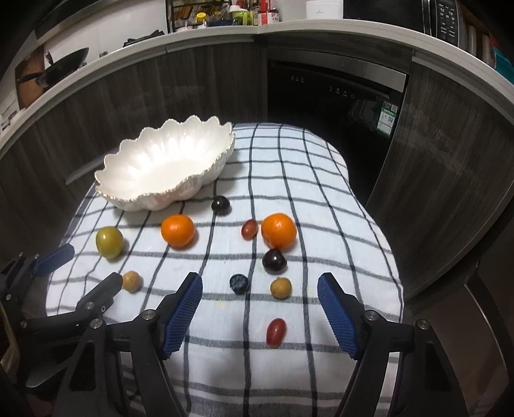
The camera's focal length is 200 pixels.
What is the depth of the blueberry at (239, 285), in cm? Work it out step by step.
Actual size ≈ 2.4 cm
Endpoints: (239, 273), (239, 295)
Apparent size = 295 − 273 = 22 px
Distance = focal length × actual size ÷ apparent size = 200 × 2.4 ÷ 22 = 21.8 cm
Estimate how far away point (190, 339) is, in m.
0.170
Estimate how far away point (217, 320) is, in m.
0.187
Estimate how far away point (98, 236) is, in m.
0.212
